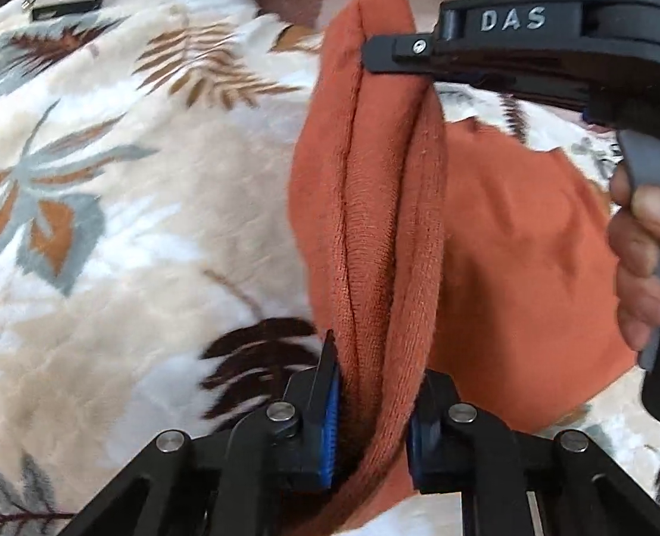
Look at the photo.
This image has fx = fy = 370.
Please report the distance between the lens and the surface at (486,100). Roughly is fine. Write numbers in words.
Forty-four centimetres.
depth check: the orange knit garment @ (510,253) vs the leaf-patterned blanket @ (81,181), which is farther
The orange knit garment.
what is distance of the surface at (364,309) to the camera
Roughly is fine. Write numbers in words.
Eleven centimetres.
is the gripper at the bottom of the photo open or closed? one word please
open
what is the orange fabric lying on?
the orange fabric is lying on a pale blanket with a leaf pattern.
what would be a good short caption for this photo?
two black grippers handle an orange knit garment over a leaf-patterned blanket.
